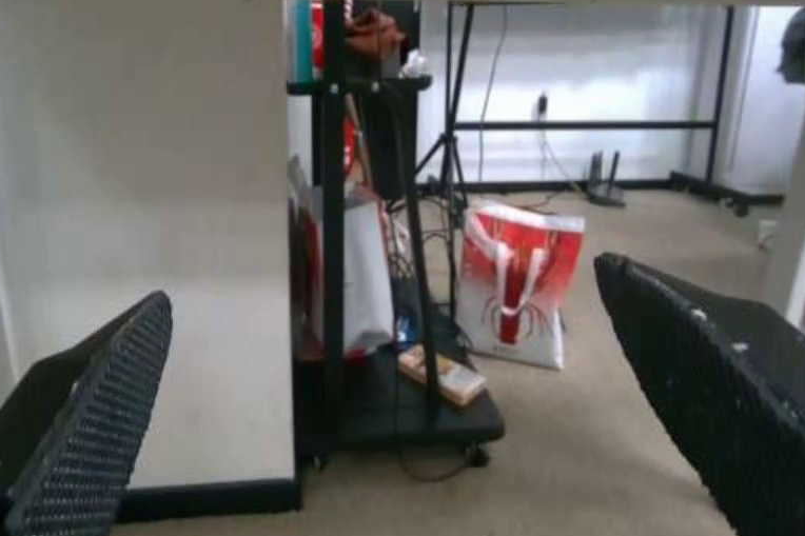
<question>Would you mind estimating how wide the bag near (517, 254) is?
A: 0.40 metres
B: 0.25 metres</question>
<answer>B</answer>
